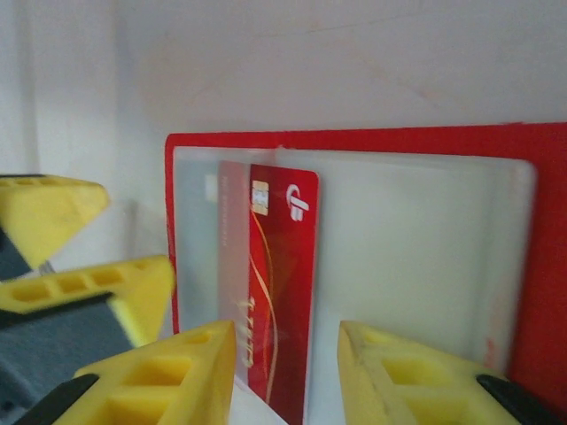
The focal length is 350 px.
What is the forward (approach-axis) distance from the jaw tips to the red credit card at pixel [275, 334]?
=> 1.1 inches
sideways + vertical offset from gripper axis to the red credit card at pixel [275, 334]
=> left 0.2 inches, then down 1.1 inches
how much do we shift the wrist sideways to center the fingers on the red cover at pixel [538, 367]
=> right 2.0 inches
